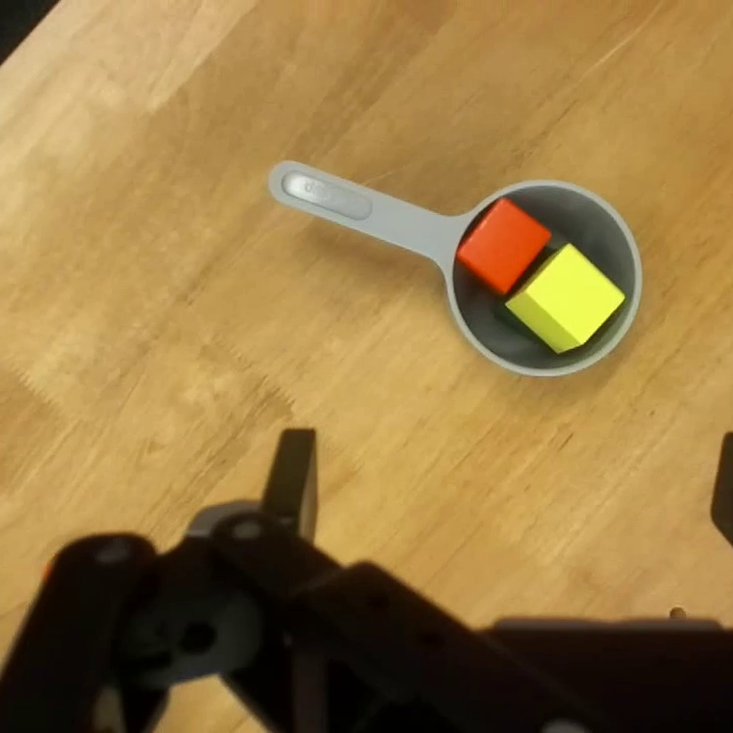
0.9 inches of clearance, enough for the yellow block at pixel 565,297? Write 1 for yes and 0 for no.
0
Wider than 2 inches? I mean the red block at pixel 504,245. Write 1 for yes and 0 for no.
0
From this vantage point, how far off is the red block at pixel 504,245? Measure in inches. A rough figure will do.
13 inches
